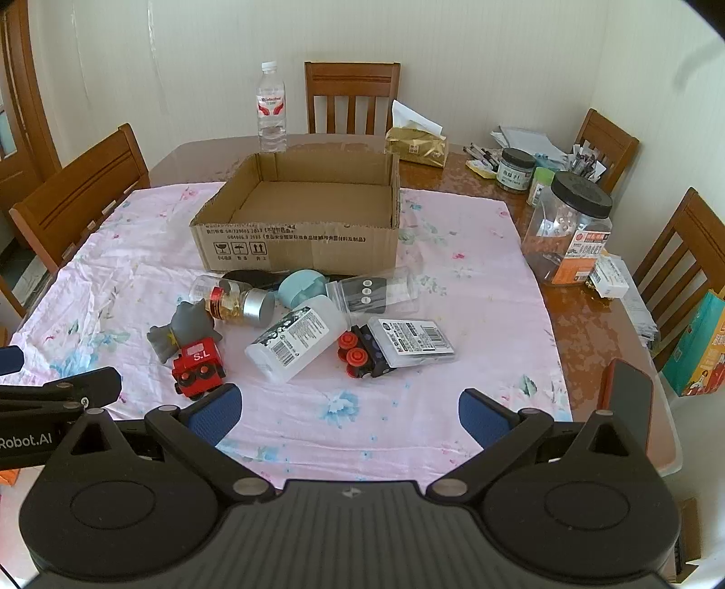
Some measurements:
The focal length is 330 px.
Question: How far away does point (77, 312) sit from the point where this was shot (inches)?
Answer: 14.5 in

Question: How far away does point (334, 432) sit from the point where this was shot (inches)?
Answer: 11.2 in

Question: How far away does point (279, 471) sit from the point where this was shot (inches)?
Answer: 10.2 in

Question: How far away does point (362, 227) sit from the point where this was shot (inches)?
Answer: 14.0 in

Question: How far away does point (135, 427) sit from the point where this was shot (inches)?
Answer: 3.0 in

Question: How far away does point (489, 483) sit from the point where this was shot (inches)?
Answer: 2.2 in

